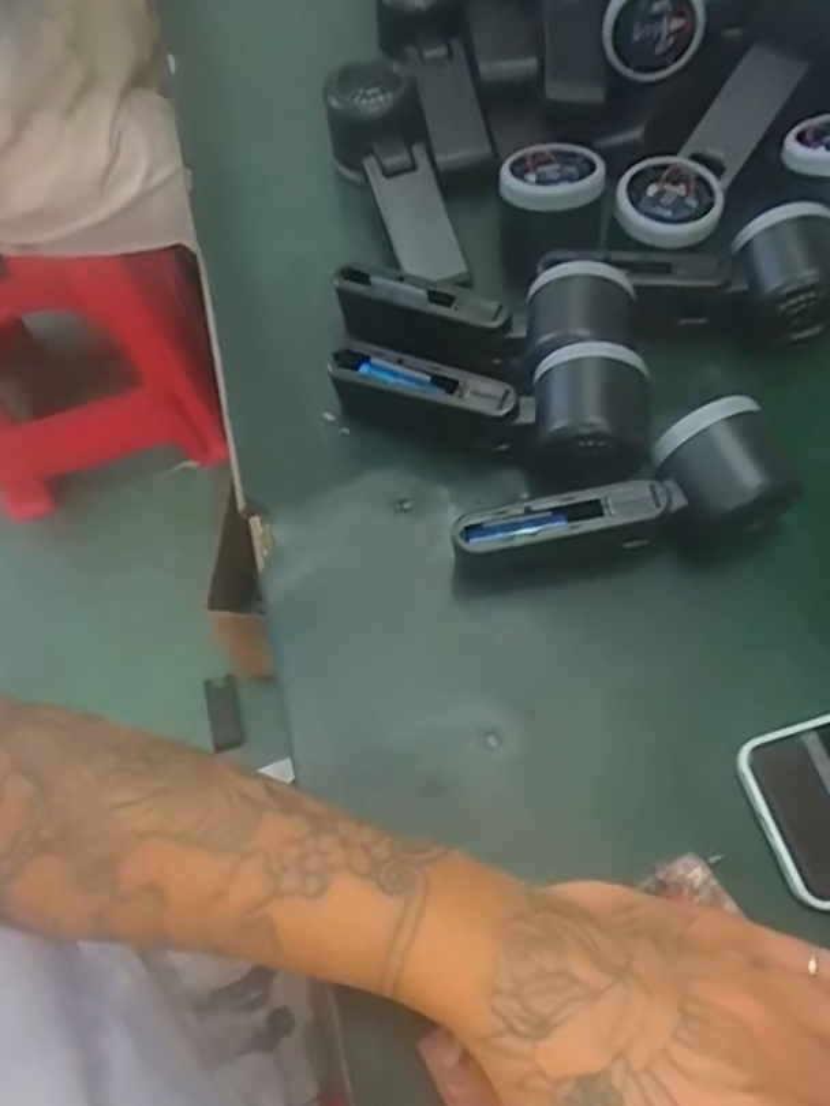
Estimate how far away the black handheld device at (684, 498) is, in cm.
40.0
